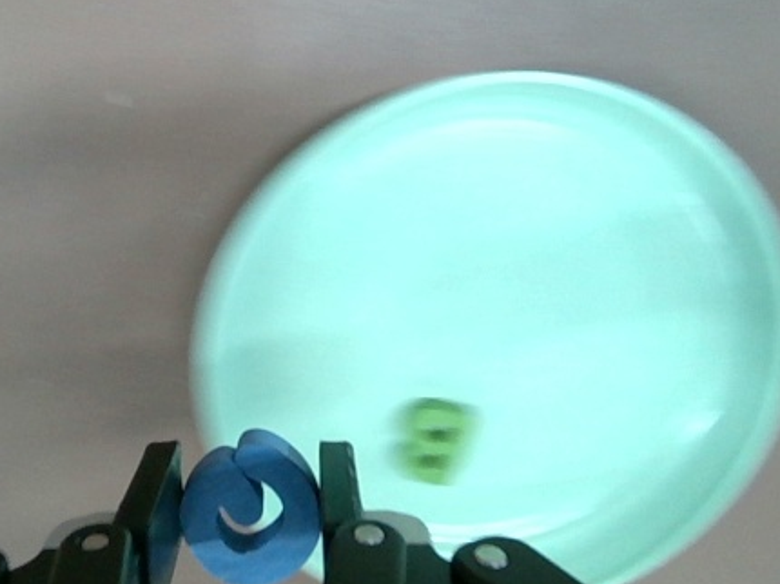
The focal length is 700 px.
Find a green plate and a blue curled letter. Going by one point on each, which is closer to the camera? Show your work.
Green plate: pixel (514, 283), depth ~ 24.9 cm
Blue curled letter: pixel (227, 479), depth ~ 14.2 cm
Depths: 14.2 < 24.9
Closer: blue curled letter
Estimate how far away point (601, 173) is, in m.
0.237
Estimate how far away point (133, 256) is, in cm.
24.9
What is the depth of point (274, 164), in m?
0.241
